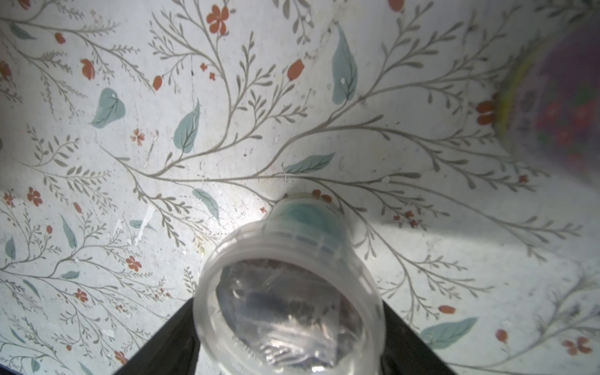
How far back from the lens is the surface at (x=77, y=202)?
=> 168 mm.
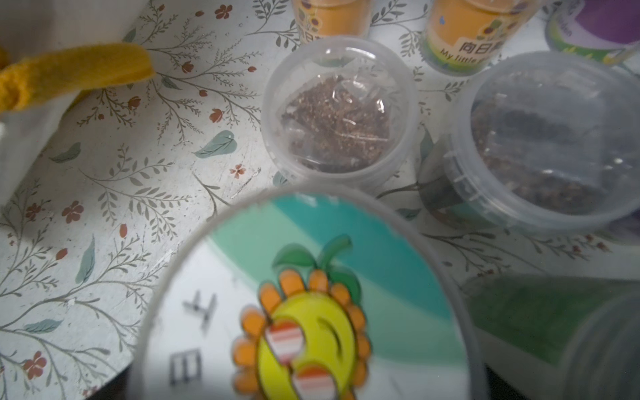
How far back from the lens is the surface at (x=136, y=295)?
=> 149 mm.
